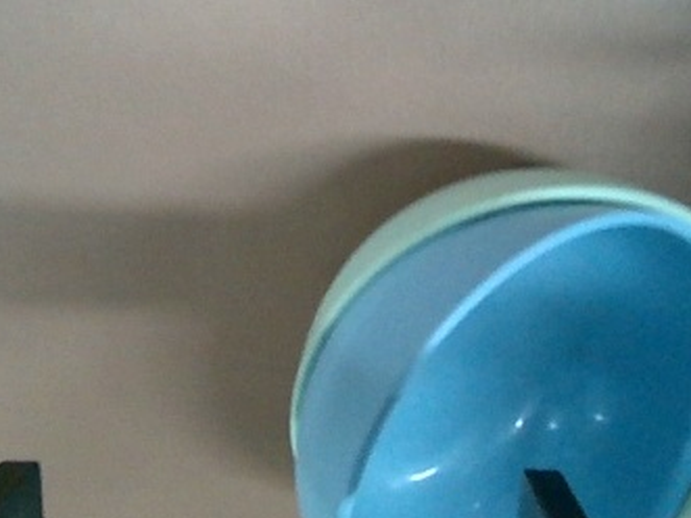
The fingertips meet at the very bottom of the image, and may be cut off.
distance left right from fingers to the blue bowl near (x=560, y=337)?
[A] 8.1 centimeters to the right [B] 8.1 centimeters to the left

A

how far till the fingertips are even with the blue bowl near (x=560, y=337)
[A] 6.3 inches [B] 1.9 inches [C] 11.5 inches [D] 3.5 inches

D

